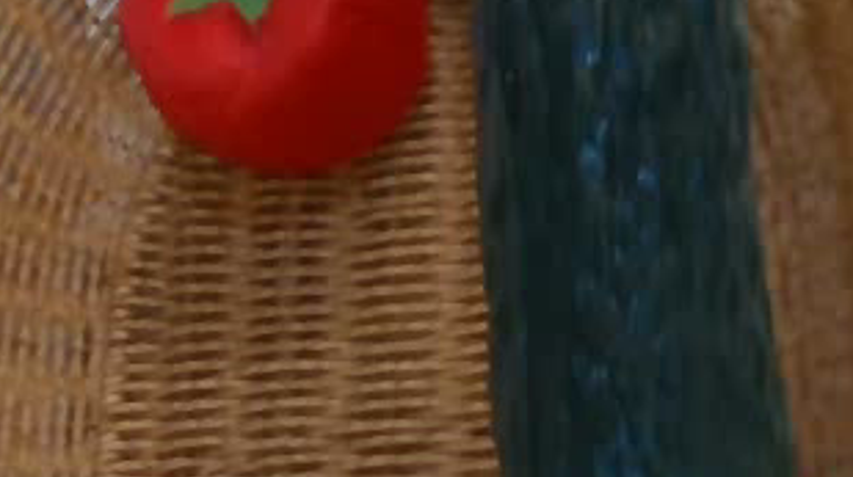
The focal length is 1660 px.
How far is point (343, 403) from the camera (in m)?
0.415
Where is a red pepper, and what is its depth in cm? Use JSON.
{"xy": [282, 1], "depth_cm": 38.2}
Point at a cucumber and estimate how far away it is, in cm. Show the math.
Pixel: (628, 370)
Edge pixels: (496, 379), (776, 354)
Span in the image = sqrt((776 - 496)^2 + (379 - 354)^2) = 281 px
Physical span: about 2.7 cm
Depth = focal length * physical span / span in the image = 1660 * 2.7 / 281 = 16.0 cm
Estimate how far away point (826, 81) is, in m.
0.363
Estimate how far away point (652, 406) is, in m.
0.153
